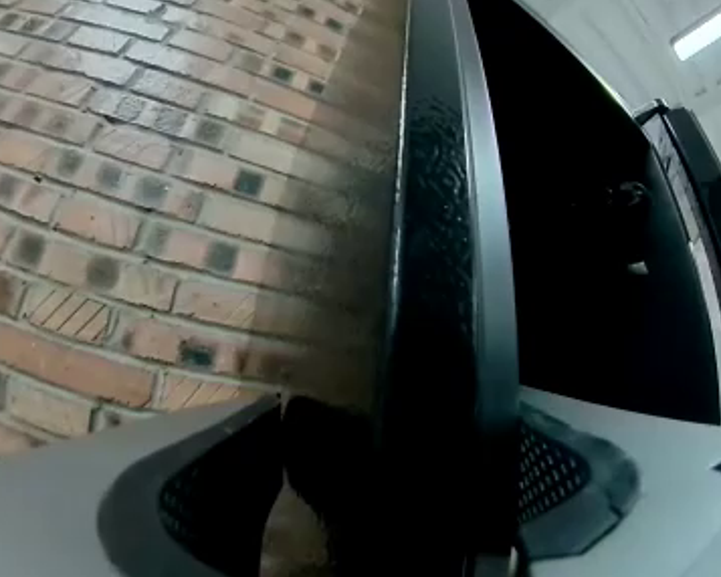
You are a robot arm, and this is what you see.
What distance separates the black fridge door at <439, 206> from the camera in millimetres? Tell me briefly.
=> Looking through the camera, the black fridge door at <439, 206> is about 77 millimetres away.
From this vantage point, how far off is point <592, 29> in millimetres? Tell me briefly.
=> The distance between the lens and point <592, 29> is 1206 millimetres.
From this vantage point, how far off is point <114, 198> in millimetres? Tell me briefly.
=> Point <114, 198> lies at roughly 332 millimetres from the camera.
